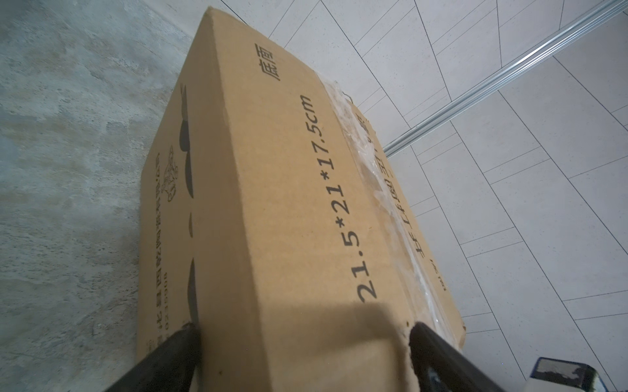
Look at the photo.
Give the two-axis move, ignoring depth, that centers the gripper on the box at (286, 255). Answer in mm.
Just 5 millimetres left and 38 millimetres up.
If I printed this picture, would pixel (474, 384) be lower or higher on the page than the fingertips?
In the picture, pixel (474, 384) appears lower than the fingertips.
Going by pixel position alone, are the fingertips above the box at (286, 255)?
No.
